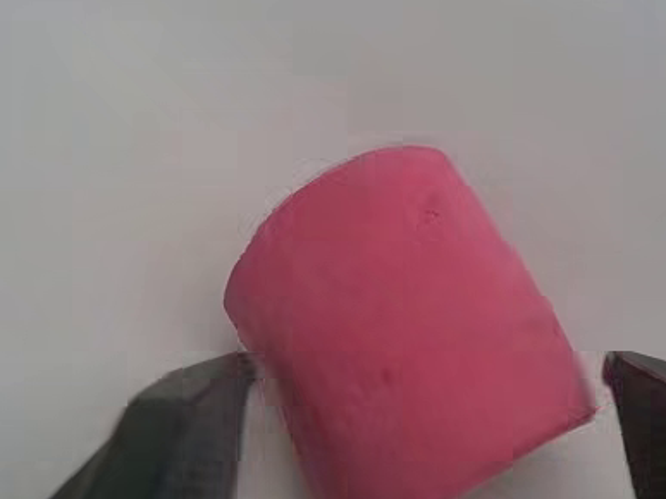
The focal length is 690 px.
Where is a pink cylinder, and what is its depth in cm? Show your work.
Position in the image: (407, 341)
Edges: (304, 186), (480, 483)
Apparent size = √((480 − 304)² + (483 − 186)²) = 345 px
Real size ≈ 4.8 cm
Distance from the camera = focal length × real size / apparent size = 690 × 4.8 / 345 = 9.6 cm
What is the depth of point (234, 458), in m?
0.094
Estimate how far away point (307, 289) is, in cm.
9.6
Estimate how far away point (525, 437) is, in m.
0.089
